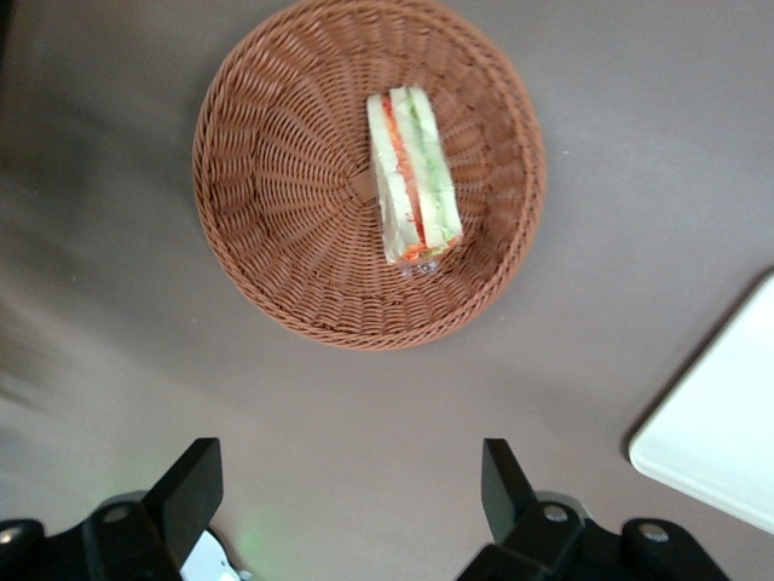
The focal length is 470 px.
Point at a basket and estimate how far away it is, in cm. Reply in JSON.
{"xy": [286, 193], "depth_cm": 43.6}
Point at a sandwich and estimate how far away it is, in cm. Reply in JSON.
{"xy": [420, 217], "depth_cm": 33.4}
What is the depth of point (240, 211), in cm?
43.2
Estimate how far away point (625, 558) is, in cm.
9.6
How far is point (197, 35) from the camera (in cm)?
40.6
